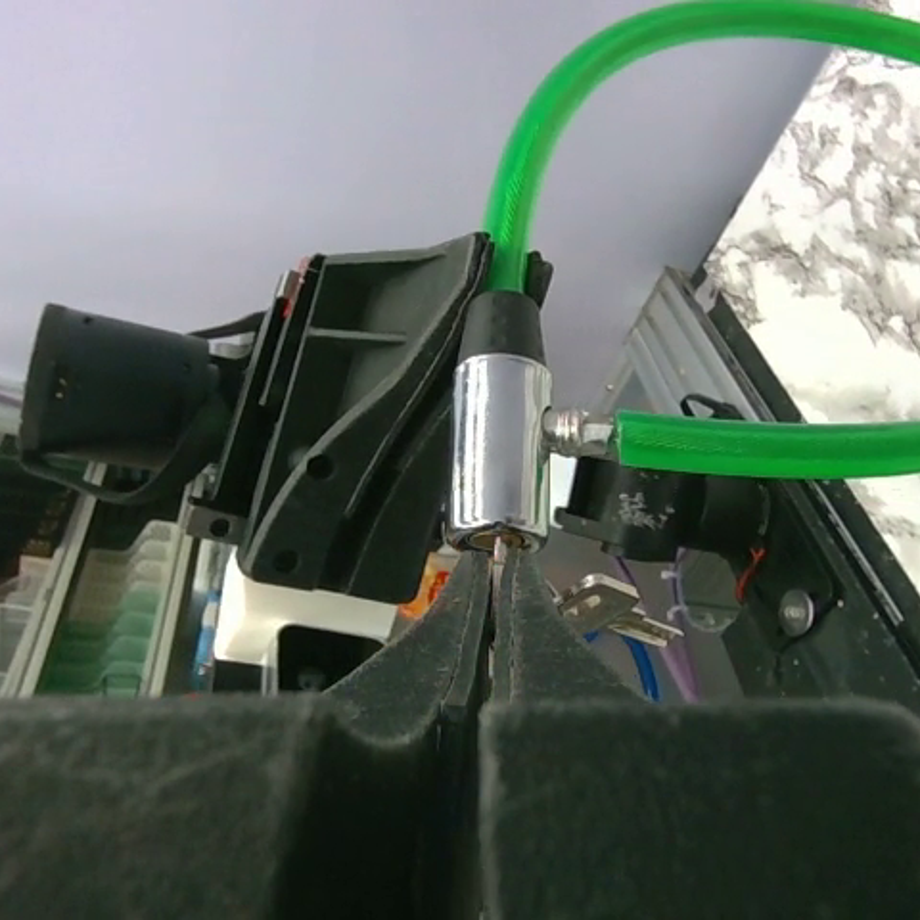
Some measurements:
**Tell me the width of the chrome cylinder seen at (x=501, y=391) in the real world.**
0.019 metres

